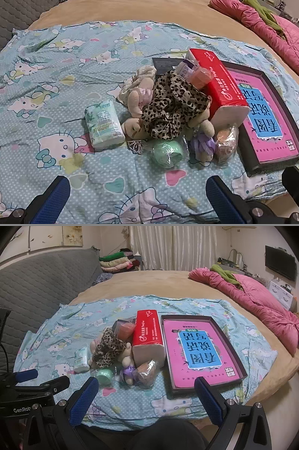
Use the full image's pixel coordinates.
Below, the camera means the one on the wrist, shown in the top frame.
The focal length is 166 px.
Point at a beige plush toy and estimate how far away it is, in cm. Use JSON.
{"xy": [138, 100], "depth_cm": 26.4}
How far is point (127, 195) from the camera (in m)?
0.227
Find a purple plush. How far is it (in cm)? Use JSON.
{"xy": [202, 143], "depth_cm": 23.8}
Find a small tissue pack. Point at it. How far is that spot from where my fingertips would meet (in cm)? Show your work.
Where the fingertips would meet: pixel (139, 172), depth ≈ 13.1 cm
Small tissue pack: pixel (104, 125), depth ≈ 26.4 cm
Ahead = object depth - fingertip depth = 26.4 - 13.1 = 13.3 cm
Right of the fingertips ≈ -5.6 cm
Down from the fingertips ≈ -4.3 cm
Straight-line distance = √(ahead² + right² + down²) = √(13.3² + (-5.6)² + (-4.3)²) = 15.1 cm
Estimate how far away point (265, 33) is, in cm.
66.0
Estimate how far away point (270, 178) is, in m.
0.248
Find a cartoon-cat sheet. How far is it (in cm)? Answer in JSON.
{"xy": [14, 93], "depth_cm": 31.9}
